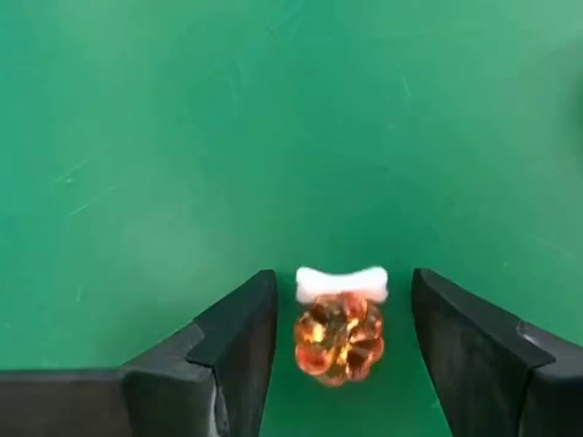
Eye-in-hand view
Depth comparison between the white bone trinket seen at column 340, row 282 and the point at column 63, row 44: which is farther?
the point at column 63, row 44
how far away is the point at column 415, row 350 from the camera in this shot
10.0 cm
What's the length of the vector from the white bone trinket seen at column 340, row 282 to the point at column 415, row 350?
2.6 cm
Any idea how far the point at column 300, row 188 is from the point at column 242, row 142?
2.2 cm
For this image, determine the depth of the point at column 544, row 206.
10.4 cm
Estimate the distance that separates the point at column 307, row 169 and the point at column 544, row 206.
6.6 cm
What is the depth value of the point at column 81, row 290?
10.9 cm
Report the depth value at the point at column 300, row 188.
11.0 cm
